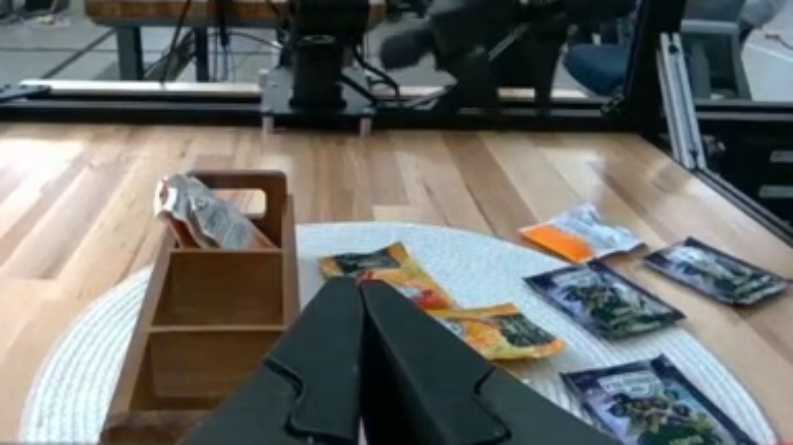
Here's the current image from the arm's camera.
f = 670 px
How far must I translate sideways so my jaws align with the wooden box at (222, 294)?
Left by 5.9 cm.
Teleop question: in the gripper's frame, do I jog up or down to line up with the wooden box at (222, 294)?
Down.
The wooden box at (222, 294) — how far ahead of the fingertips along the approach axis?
Roughly 24.2 cm.
